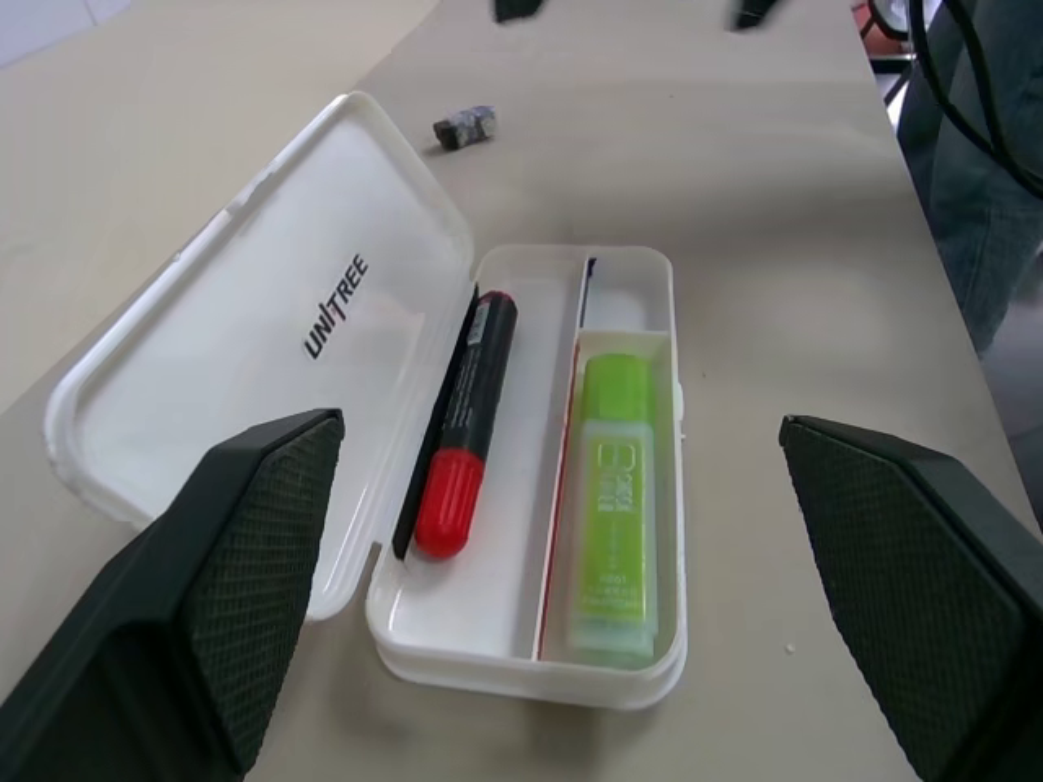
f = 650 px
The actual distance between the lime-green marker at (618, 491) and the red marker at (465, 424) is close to 6 centimeters.
